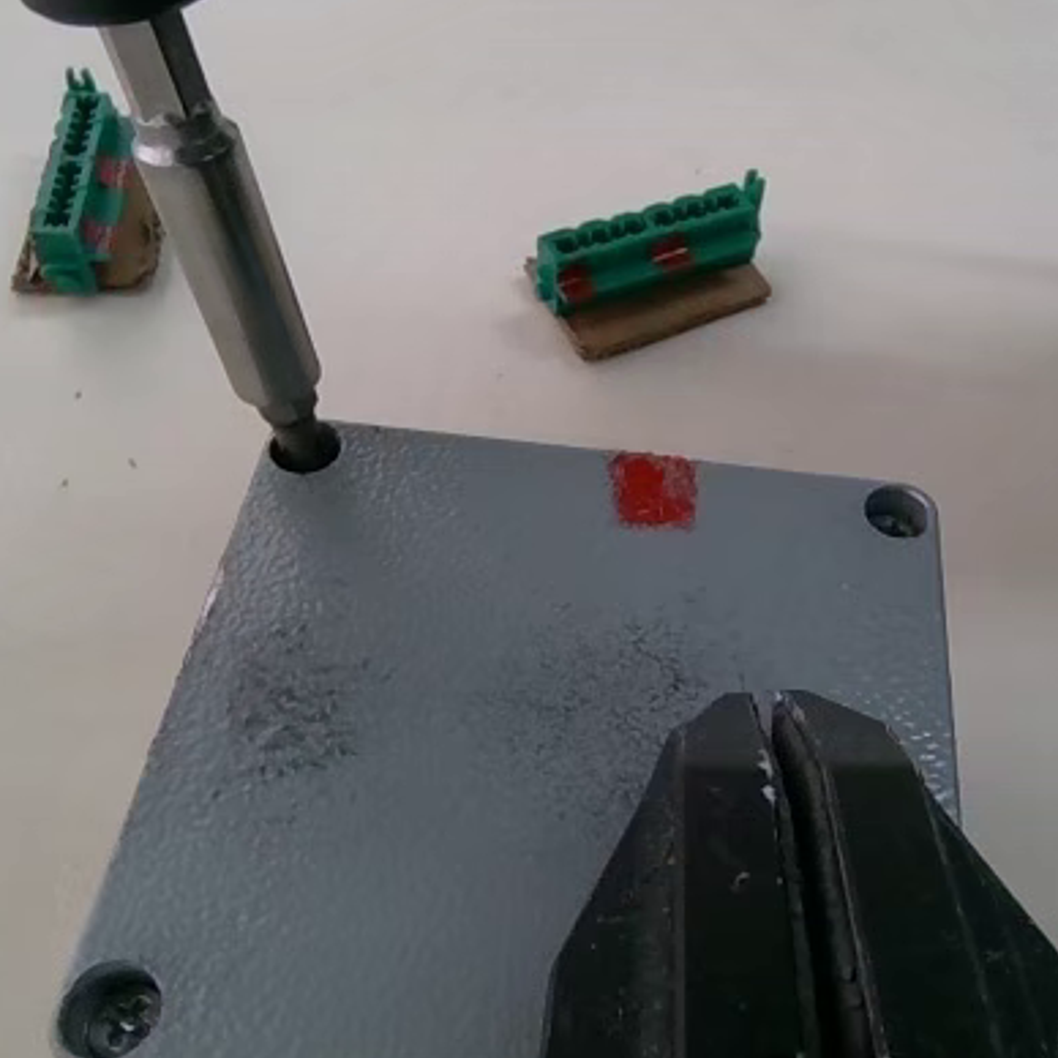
- the small green connector @ [691, 235] breadth: 1.2 cm.
- the small green connector @ [691, 235] maximum length: 4.2 cm.
- the small green connector @ [691, 235] z-depth: 18.5 cm.
